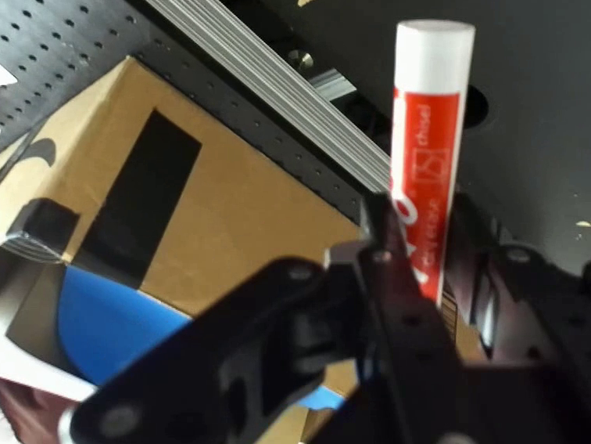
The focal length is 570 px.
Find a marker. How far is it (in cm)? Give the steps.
Location: (430, 120)
Edge pixels: (391, 156), (457, 165)
Size in pixels = sqrt((457 - 391)**2 + (165 - 156)**2) = 67 px
Real size ~ 1.7 cm
Distance from the camera = focal length * real size / size in pixels = 570 * 1.7 / 67 = 14.5 cm
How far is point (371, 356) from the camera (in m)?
0.106
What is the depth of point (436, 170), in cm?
14.5
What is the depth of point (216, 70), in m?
0.447
